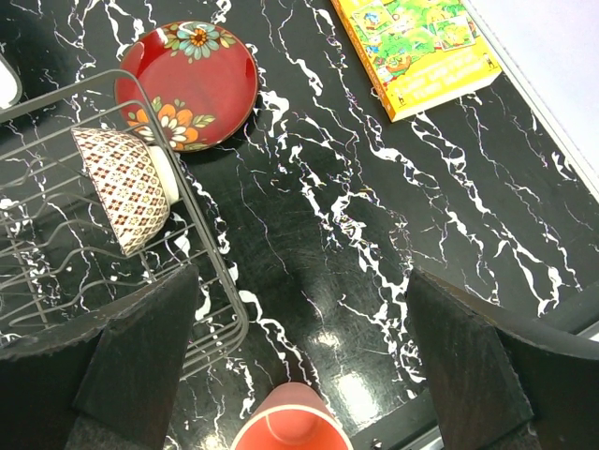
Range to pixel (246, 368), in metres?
0.368 m

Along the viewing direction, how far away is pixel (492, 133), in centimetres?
41.8 cm

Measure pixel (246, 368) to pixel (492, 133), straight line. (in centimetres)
37.5 cm

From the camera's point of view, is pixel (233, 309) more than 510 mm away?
no

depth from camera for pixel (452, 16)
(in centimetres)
41.7 cm

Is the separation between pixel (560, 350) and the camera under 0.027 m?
no

